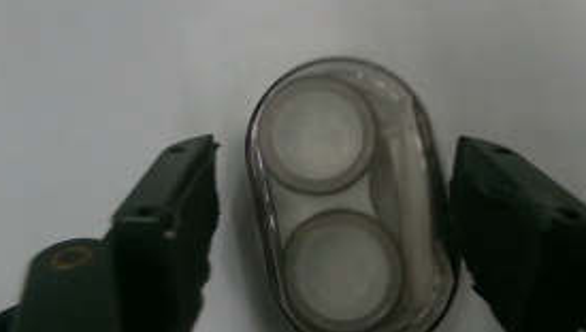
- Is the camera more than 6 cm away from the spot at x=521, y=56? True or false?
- true
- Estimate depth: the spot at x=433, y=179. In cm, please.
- 10.4 cm
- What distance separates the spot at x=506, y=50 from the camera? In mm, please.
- 120 mm
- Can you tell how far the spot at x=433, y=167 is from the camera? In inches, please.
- 4.1 in
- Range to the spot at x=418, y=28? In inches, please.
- 4.8 in
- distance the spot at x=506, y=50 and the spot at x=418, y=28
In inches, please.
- 0.9 in
